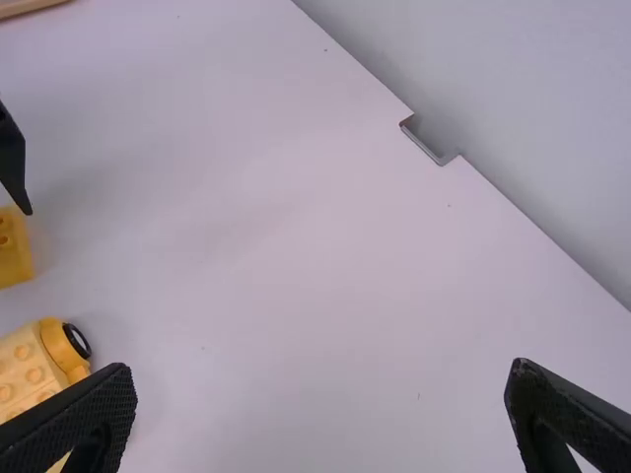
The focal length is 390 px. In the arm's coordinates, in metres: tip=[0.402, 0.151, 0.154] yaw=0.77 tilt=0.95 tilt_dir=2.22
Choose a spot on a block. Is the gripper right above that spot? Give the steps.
Block: pixel (16, 265)
Spot straight below the gripper: (275, 423)
Offset right in the picture ≈ -0.186 m
Offset up in the picture ≈ 0.098 m
Picture right, in the arm's axes = (cos(yaw), sin(yaw)) = (cos(0.77), sin(0.77)) = (0.718, 0.696)
Picture up, in the arm's axes = (-sin(yaw), cos(yaw)) = (-0.696, 0.718)
Move = offset right × picture right + offset up × picture up = -0.186 × (0.718, 0.696) + 0.098 × (-0.696, 0.718) = (-0.202, -0.059) m
New position = tip + move = (0.402, 0.151) + (-0.202, -0.059) = (0.200, 0.092) m
Length of the move = √((-0.202)² + (-0.059)²) = 0.210 m
Lined up (within 0.02 m)? 0.210 ≥ 0.02, so no
